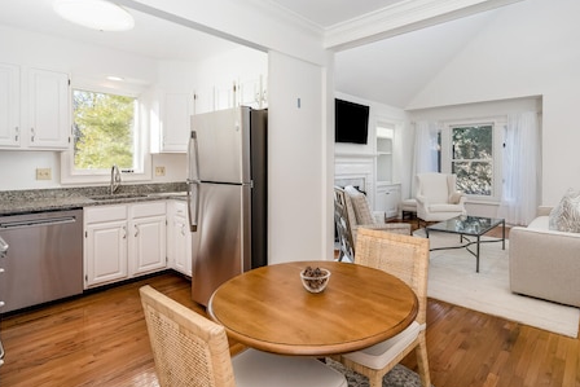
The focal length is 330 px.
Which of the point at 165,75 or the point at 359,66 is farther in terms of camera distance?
the point at 359,66

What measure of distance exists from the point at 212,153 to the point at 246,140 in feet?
1.33

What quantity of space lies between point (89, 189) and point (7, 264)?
1.00 meters

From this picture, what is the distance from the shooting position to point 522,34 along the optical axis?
503 centimetres

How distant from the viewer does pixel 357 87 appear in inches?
215

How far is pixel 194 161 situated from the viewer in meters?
3.01

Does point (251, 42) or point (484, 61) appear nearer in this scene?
point (251, 42)

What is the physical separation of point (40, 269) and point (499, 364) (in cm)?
355

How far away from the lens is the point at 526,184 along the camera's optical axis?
5.60 metres

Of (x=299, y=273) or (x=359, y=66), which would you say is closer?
(x=299, y=273)

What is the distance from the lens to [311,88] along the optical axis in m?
2.98

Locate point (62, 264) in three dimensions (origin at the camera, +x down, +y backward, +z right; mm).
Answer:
(592, -3130, -1945)

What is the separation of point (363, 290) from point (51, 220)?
2808 millimetres

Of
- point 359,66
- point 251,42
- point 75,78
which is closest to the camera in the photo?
point 251,42

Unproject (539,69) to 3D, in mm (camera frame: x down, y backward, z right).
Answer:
(-2111, -5017, 4241)

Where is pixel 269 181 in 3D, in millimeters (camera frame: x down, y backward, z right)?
(-109, -2754, -153)

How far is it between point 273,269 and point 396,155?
5754mm

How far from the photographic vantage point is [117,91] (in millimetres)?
3829

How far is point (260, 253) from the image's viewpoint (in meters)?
2.80

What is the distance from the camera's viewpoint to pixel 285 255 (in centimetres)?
293

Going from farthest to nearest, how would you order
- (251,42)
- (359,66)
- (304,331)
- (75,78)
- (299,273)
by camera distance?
(359,66) → (75,78) → (251,42) → (299,273) → (304,331)

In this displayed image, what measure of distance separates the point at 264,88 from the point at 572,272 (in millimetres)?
3159

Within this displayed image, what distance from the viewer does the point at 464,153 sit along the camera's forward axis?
255 inches
